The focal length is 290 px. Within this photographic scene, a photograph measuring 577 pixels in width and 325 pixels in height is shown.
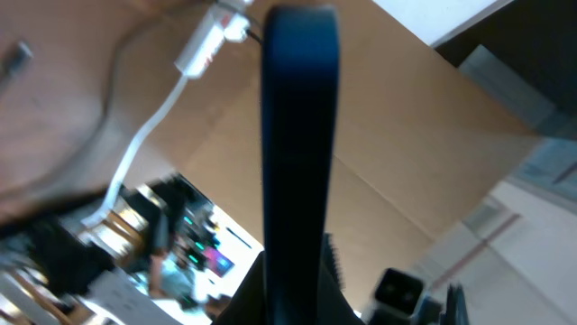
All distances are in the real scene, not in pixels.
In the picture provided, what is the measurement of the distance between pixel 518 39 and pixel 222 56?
716 millimetres

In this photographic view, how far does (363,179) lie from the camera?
36.19 inches

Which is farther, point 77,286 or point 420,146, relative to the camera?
point 420,146

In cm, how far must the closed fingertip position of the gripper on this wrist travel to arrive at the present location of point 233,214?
98.2

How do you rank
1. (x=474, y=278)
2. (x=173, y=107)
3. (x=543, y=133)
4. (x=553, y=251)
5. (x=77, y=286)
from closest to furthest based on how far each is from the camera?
(x=77, y=286)
(x=173, y=107)
(x=543, y=133)
(x=553, y=251)
(x=474, y=278)

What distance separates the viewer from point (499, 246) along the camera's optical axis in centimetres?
304.8

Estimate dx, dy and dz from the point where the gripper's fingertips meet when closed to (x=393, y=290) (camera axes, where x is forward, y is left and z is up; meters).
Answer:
(0.186, -0.100, -0.089)

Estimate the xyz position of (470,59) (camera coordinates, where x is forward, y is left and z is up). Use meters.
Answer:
(0.871, -0.539, 0.311)

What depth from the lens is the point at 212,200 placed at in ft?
3.468

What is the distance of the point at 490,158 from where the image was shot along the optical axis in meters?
0.820

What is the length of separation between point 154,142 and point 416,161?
2.370 ft

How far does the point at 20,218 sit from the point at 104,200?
0.158 m

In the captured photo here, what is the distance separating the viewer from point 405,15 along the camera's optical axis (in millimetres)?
829

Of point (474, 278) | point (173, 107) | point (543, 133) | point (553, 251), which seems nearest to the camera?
point (173, 107)

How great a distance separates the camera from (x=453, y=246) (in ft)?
10.561

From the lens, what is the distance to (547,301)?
8.140 ft

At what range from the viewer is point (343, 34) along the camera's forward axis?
0.877 metres

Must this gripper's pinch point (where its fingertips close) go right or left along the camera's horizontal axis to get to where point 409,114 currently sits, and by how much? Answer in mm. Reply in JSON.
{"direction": "right", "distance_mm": 352}

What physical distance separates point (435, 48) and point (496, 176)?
418mm

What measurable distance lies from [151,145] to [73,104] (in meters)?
0.299

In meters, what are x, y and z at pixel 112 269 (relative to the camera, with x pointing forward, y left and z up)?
(0.496, 0.305, -0.182)

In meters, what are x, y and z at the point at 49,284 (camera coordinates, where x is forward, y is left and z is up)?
(0.471, 0.392, -0.198)

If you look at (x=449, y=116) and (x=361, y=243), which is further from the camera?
(x=361, y=243)

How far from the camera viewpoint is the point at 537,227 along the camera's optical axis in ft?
8.637

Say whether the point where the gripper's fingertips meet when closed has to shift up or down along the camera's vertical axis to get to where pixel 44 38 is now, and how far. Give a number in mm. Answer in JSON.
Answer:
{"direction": "up", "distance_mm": 161}

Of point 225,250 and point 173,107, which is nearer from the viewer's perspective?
point 173,107

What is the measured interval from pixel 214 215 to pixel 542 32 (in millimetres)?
2544
